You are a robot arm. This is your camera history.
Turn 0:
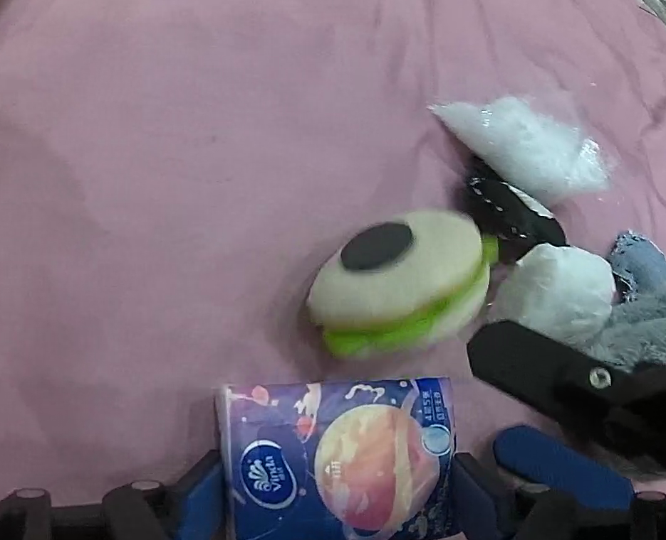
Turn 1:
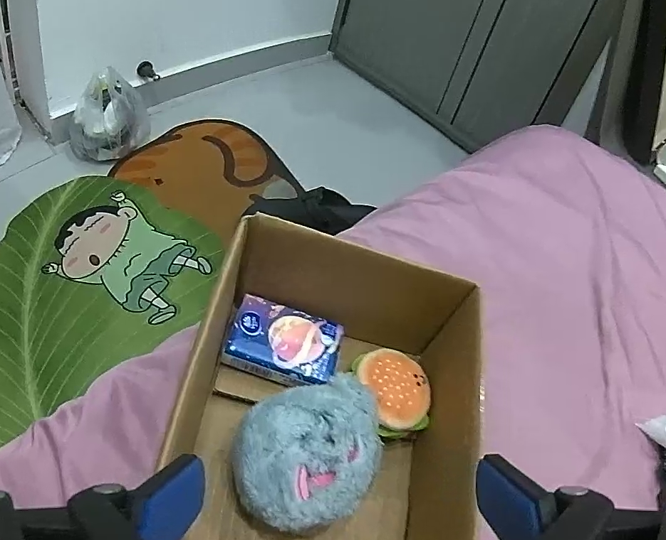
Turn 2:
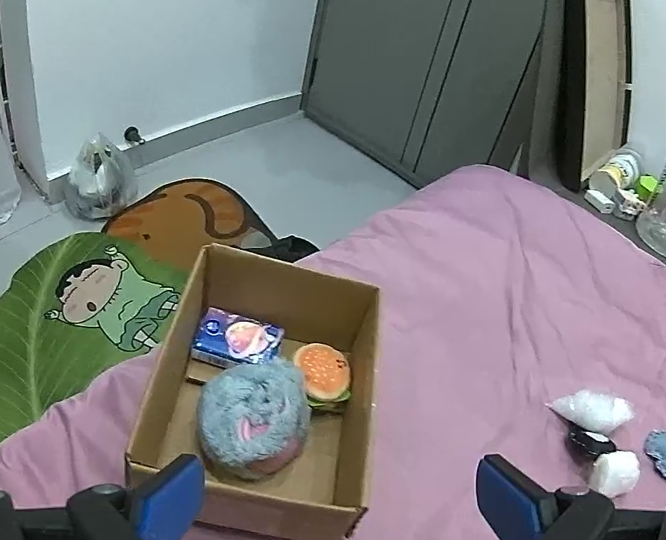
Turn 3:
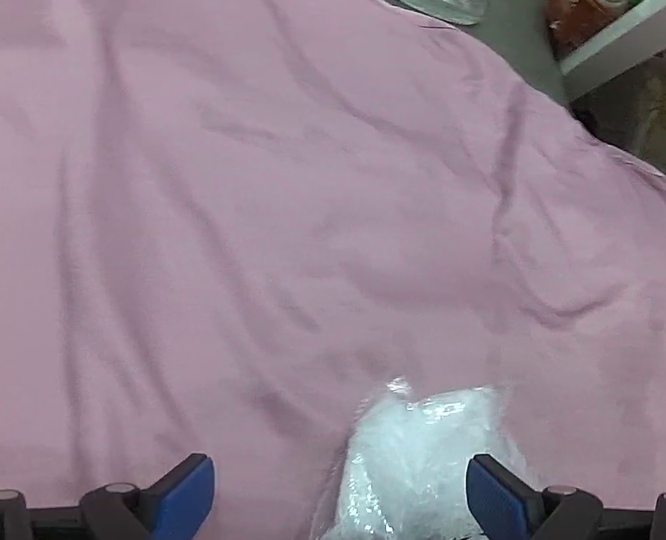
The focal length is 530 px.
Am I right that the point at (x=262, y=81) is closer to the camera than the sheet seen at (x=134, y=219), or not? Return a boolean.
false
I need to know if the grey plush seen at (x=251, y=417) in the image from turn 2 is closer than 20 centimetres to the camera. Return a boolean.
false
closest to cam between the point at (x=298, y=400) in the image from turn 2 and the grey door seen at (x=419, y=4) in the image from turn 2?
the point at (x=298, y=400) in the image from turn 2
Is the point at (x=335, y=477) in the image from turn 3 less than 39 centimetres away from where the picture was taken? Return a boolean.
true
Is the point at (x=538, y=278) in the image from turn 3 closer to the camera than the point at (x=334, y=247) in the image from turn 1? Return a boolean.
true
